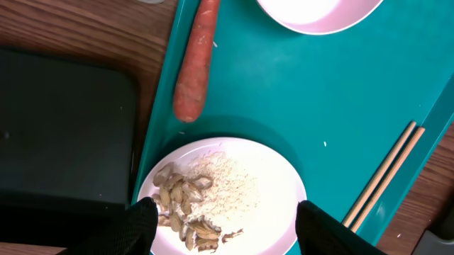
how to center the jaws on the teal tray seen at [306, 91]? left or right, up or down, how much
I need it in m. Right: 0.082m and up: 0.002m.
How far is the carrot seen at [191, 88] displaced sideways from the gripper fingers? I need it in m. Left: 0.031m.
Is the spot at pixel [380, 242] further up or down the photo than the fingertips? Down.
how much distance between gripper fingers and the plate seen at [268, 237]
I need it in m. Roughly 0.218m.
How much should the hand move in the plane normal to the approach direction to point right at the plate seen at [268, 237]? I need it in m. Right: 0.051m and down: 0.172m.
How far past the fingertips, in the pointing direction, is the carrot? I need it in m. Roughly 0.125m.
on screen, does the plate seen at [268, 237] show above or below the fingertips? Below.
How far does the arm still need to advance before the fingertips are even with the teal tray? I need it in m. Roughly 0.159m.
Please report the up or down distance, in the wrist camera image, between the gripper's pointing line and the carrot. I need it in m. Up: 0.015m.
